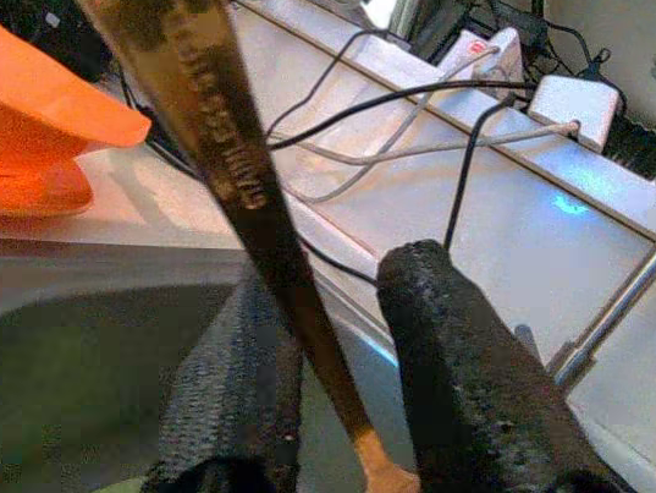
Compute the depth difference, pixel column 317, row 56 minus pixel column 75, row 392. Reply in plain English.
Compared with pixel column 75, row 392, pixel column 317, row 56 is farther from the lens by 28.9 cm.
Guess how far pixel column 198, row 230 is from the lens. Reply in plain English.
In this image, the depth of pixel column 198, row 230 is roughly 41.5 cm.
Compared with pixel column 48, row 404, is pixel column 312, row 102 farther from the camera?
Yes.
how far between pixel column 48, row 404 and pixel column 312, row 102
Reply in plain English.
The 3D distance between pixel column 48, row 404 and pixel column 312, row 102 comes to 41.5 cm.
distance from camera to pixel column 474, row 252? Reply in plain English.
In camera coordinates, pixel column 474, row 252 has a depth of 49.1 cm.
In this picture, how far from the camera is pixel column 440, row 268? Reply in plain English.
The camera sees pixel column 440, row 268 at a depth of 8.9 cm.
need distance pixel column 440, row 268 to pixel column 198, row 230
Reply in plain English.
A string stretched from pixel column 440, row 268 to pixel column 198, row 230 would measure 35.1 cm.
